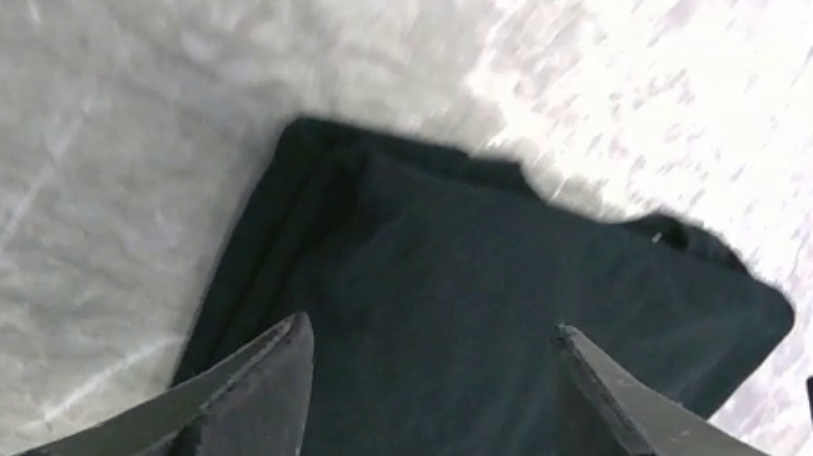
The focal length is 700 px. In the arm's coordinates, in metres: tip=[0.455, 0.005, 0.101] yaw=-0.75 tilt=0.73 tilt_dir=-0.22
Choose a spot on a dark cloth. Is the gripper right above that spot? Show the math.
Dark cloth: at (434, 276)
Spot straight below the gripper: (272, 203)
Gap right in the image ≈ 0.055 m
Gap up in the image ≈ -0.044 m
Image right, in the arm's axes = (cos(yaw), sin(yaw)) = (cos(-0.75), sin(-0.75)) = (0.732, -0.682)
Image up, in the arm's axes = (-sin(yaw), cos(yaw)) = (0.682, 0.732)
Move = gap right * image right + gap up * image up = 0.055 * (0.732, -0.682) + (-0.044) * (0.682, 0.732) = (0.010, -0.070) m
Goal = tip + move = (0.455, 0.005) + (0.010, -0.070) = (0.465, -0.065) m
Length of the move = sqrt(0.010^2 + (-0.070)^2) = 0.071 m
Lined up (within 0.02 m)? 0.071 >= 0.02, so no
